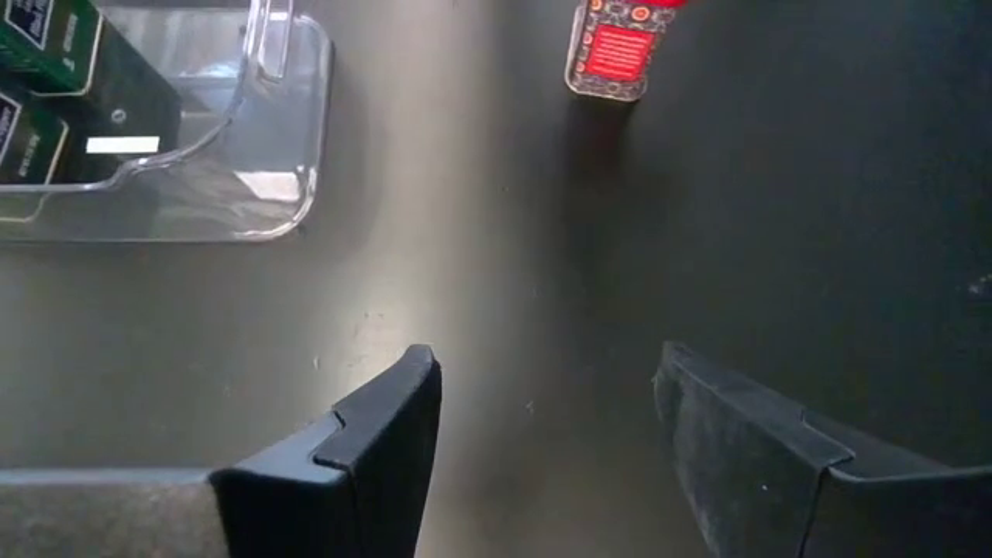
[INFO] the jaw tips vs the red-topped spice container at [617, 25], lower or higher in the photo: Lower.
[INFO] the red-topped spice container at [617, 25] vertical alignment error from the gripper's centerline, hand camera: Up 9 cm.
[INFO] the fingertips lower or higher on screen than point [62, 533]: Higher.
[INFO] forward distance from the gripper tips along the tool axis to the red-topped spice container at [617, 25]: 18 cm.
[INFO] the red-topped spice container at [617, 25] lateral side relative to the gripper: Right.
